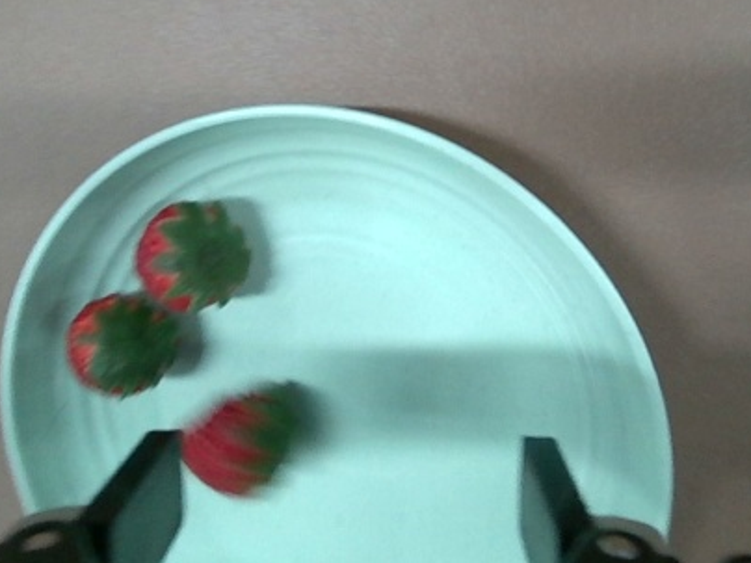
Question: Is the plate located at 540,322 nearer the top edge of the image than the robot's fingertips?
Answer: yes

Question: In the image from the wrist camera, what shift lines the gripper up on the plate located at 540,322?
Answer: right by 5.0 centimeters / up by 3.0 centimeters

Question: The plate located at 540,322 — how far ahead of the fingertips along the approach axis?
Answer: 3.7 centimeters

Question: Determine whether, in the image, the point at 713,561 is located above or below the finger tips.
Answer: below

